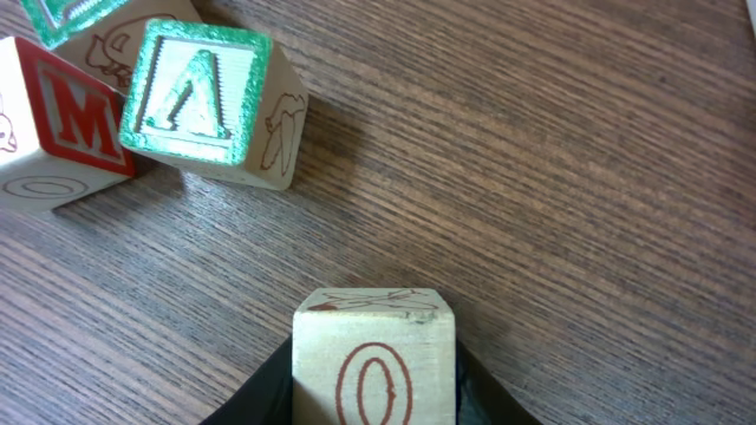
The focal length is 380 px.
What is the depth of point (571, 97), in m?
0.11
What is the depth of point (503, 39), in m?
0.11
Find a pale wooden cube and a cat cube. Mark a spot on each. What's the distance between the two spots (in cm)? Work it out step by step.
Pale wooden cube: pixel (373, 352), depth ≈ 7.4 cm
Cat cube: pixel (216, 108), depth ≈ 8.3 cm
Offset in the image plane ≈ 6.0 cm
Depth offset = 8.3 - 7.4 = 0.9 cm
Straight-line distance = √(offset in the image plane² + depth offset²) = √(6.0² + 0.9²) = 6.1 cm
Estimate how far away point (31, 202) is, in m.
0.11
